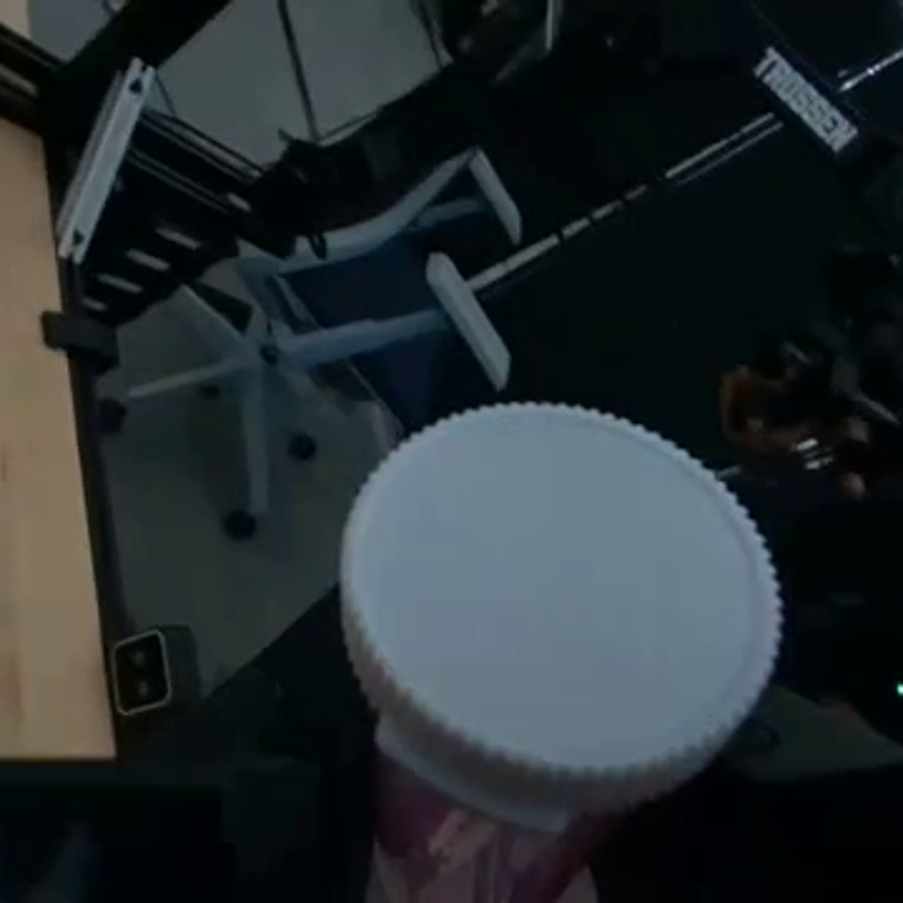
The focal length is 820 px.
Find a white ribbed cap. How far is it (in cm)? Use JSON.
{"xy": [560, 600], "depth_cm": 7.4}
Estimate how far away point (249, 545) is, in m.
1.959
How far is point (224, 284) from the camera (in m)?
2.153
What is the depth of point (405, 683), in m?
0.069
